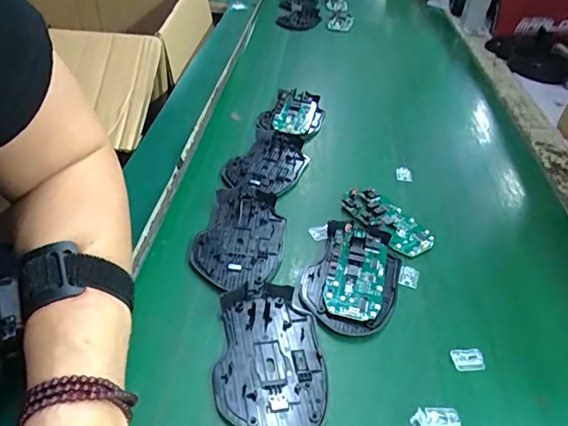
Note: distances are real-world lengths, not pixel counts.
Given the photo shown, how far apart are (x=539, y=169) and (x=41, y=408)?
0.514m

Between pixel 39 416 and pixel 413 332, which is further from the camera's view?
pixel 413 332

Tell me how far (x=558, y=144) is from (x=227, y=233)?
0.408 meters

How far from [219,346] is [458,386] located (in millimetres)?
166

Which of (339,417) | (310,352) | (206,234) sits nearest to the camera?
(339,417)

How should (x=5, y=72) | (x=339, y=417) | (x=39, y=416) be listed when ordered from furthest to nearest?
1. (x=339, y=417)
2. (x=5, y=72)
3. (x=39, y=416)

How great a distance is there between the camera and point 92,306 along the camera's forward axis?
0.812 ft

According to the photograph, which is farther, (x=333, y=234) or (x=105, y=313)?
(x=333, y=234)

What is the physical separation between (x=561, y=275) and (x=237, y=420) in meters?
0.305

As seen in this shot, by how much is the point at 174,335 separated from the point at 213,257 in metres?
0.075

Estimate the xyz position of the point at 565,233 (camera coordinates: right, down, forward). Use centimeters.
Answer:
(27.0, 2.0, 44.3)

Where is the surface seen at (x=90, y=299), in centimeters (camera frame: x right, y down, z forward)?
(-10.4, 4.6, 24.9)

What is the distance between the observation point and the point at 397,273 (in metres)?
0.387

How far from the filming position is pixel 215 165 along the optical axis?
1.562 ft

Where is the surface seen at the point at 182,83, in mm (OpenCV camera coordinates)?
(-125, -160, 569)

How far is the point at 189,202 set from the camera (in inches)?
16.74

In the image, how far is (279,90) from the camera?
55.7 cm

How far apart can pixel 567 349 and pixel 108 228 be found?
338 mm

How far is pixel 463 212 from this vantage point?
1.613 ft

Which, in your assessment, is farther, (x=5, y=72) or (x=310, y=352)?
(x=310, y=352)

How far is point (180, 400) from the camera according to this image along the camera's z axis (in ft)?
0.957

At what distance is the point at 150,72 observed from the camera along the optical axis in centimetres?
51.0

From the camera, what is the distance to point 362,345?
1.096ft
